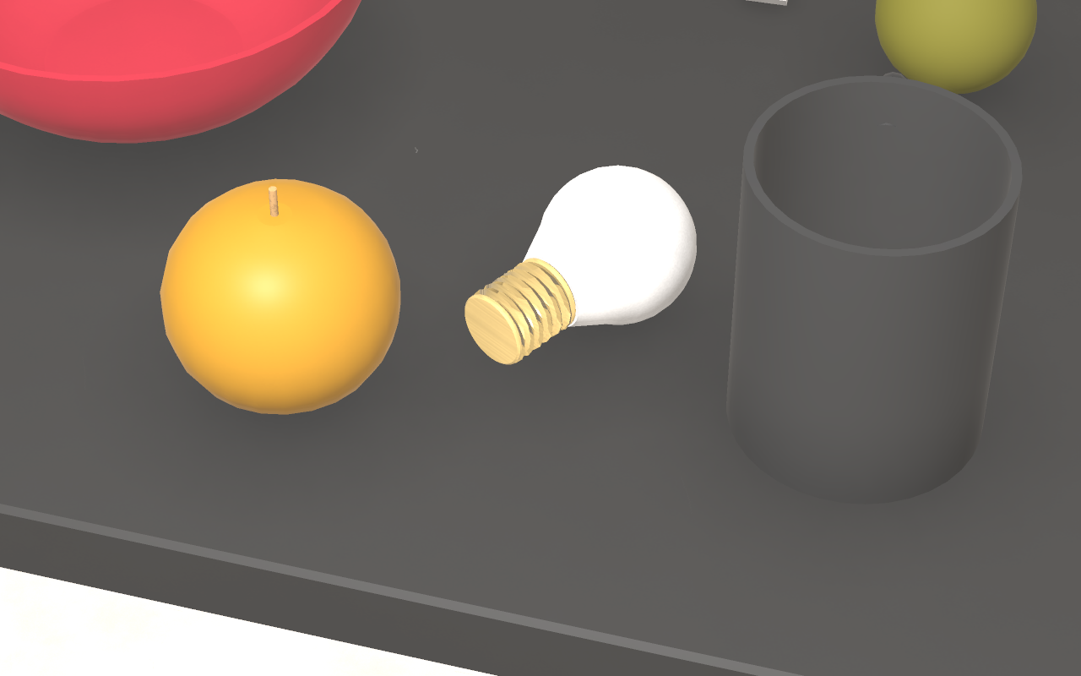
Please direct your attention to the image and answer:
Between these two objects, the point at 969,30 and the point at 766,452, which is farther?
the point at 969,30

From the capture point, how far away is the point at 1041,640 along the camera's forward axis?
0.842m

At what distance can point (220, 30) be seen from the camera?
3.422ft

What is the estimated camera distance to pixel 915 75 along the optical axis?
100.5 centimetres

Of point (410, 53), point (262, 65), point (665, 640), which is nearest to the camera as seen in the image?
point (665, 640)

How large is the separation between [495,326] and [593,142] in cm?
13.2

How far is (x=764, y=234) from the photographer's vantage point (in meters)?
0.831

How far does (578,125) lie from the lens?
1012 mm

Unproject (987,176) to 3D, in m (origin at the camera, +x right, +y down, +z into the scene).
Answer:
(0.135, -0.049, 0.862)

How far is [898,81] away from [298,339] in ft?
0.646

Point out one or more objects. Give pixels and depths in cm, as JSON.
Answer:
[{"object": "bulb", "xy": [589, 264], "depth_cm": 90.1}]

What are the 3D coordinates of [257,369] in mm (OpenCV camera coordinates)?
(-86, 10, 867)

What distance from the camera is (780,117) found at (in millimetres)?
860

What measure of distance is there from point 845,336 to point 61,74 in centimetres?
27.6

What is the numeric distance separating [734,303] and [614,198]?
5.8 cm

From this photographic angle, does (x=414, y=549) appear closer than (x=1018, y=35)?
Yes

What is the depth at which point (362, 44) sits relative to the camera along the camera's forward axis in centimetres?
104.4

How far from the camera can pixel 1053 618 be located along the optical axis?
33.39 inches
